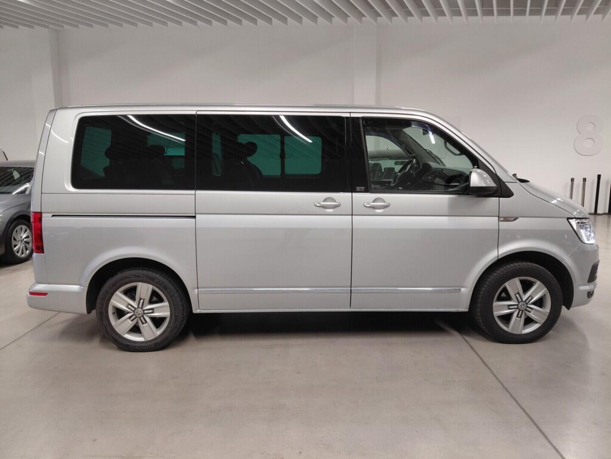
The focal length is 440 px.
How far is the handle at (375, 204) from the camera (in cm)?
328.7
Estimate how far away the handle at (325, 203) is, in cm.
327.7
